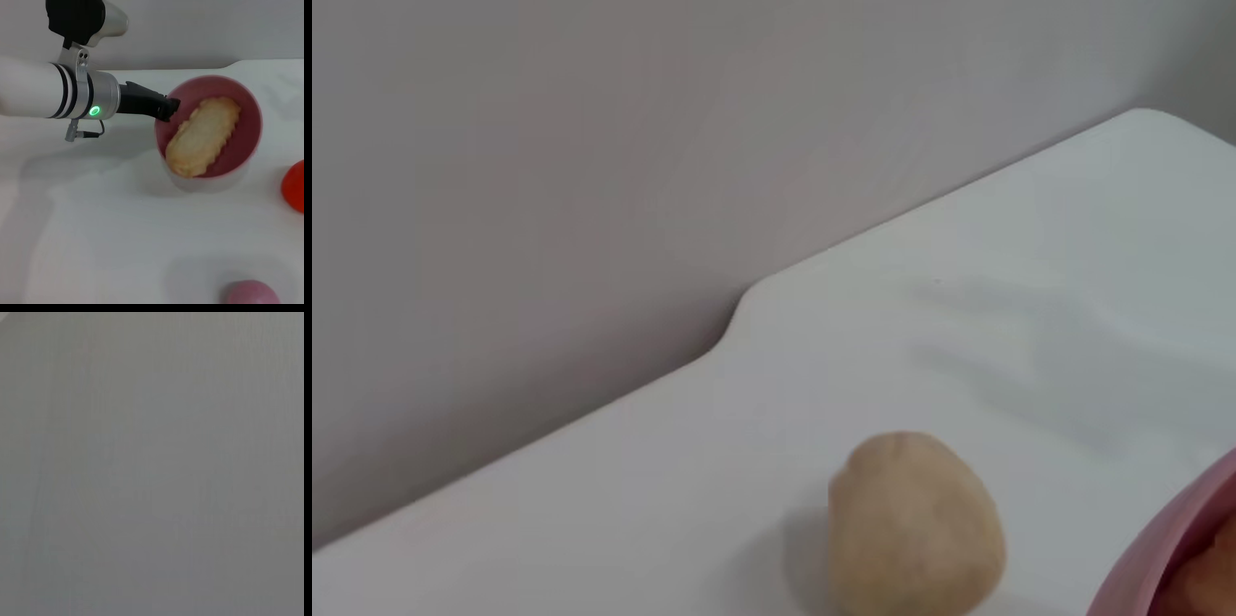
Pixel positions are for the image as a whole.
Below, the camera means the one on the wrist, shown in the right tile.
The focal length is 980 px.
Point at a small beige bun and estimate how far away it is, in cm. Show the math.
Location: (917, 534)
Edge pixels: (828, 534), (1003, 534)
Size in pixels = 1003 - 828 = 175 px
Physical size ~ 5.4 cm
Distance = focal length * physical size / size in pixels = 980 * 5.4 / 175 = 30.2 cm
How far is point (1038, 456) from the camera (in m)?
0.40
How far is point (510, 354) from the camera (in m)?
0.36
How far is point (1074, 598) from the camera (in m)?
0.34
